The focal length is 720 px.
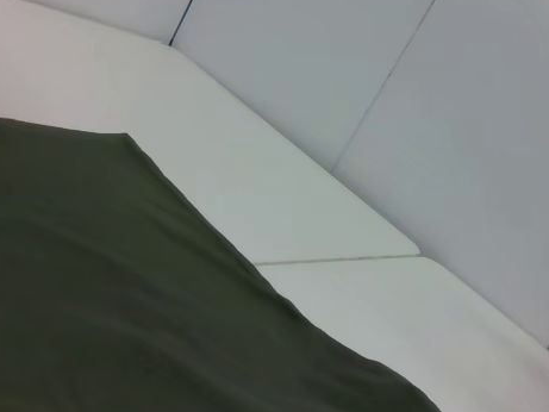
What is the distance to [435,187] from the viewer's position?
95.8cm

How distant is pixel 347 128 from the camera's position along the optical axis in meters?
1.033

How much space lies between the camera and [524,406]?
2.264 feet

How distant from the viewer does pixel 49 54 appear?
855mm

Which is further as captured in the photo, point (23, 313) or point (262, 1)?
point (262, 1)

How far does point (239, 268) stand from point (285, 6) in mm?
589

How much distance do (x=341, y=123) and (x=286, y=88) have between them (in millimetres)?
111

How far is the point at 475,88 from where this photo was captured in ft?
3.030

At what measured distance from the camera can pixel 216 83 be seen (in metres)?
1.141

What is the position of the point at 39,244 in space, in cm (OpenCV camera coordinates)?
(-16.1, 2.6, 50.3)

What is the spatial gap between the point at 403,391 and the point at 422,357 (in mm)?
113

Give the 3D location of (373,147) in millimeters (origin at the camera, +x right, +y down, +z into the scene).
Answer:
(138, -83, 1010)

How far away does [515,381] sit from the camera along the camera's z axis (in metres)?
0.733

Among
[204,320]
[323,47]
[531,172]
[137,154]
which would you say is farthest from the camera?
[323,47]

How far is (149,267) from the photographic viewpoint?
55.0 cm

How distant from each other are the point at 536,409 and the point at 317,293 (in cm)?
24.0

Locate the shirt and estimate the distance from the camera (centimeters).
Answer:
(91,307), 47.1 centimeters

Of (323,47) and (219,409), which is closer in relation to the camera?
(219,409)
